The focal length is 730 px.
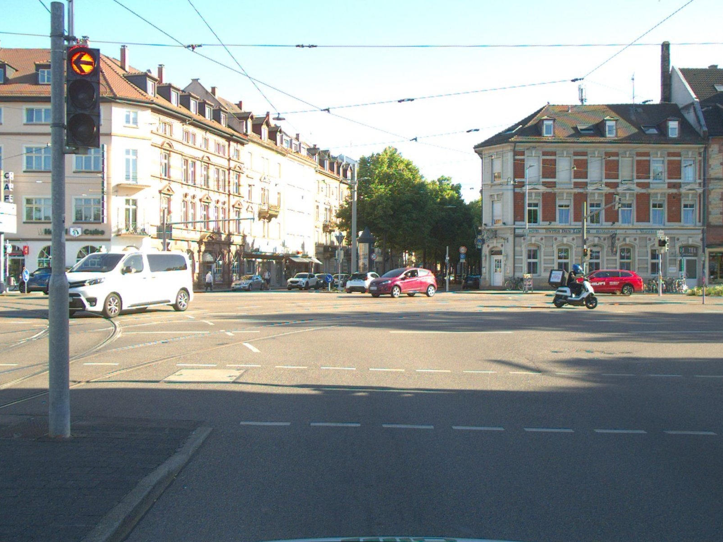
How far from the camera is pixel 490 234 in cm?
5945

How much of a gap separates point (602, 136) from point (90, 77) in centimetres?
5679

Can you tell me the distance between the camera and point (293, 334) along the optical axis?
15.7 meters

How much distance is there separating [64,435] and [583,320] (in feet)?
55.3

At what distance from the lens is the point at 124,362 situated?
10845mm

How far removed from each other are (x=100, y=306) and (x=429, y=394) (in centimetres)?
1446

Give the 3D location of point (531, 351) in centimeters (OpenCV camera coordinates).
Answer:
(311, 140, 1337)

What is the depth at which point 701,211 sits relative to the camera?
191ft

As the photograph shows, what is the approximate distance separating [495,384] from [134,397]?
4.56m

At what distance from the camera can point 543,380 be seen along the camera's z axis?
994cm

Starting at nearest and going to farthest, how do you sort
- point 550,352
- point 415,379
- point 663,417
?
point 663,417, point 415,379, point 550,352

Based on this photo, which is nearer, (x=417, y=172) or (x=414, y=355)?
(x=414, y=355)

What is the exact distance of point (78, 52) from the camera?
6045mm

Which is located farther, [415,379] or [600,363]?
[600,363]

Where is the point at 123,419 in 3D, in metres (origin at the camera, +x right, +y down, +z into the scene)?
(-2.29, 1.36, 7.00)

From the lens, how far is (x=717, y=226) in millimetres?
58182

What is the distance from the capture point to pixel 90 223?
57046mm

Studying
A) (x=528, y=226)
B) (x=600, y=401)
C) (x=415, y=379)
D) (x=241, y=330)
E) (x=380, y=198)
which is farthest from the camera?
(x=380, y=198)

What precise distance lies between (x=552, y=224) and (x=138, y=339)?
47.9 meters

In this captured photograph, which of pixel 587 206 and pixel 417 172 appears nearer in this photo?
pixel 587 206

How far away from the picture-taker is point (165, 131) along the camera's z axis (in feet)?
201

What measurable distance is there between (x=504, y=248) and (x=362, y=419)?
52239mm

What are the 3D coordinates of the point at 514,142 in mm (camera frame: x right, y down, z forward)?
(12018, -9629, 57099)
